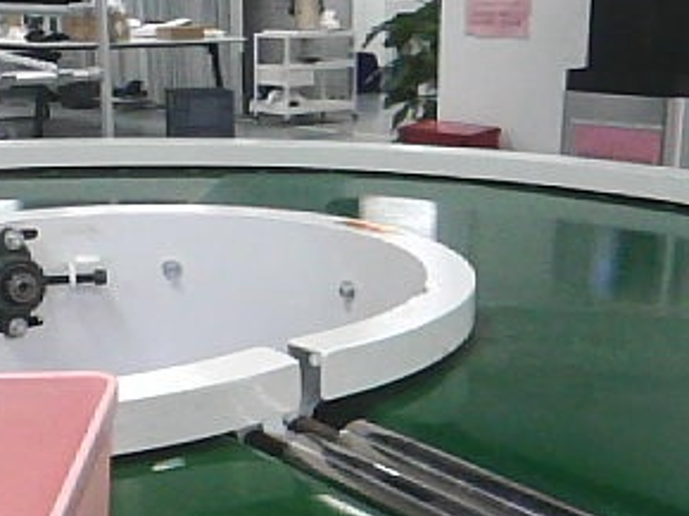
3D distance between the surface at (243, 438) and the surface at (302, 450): 0.041 m.
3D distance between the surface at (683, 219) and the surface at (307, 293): 0.476 m.
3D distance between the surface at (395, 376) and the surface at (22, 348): 0.516 m.
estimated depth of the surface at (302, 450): 0.672 m.
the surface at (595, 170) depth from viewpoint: 1.510 m.
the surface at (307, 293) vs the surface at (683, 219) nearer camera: The surface at (307, 293).
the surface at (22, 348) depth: 1.145 m.
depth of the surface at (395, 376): 0.762 m.
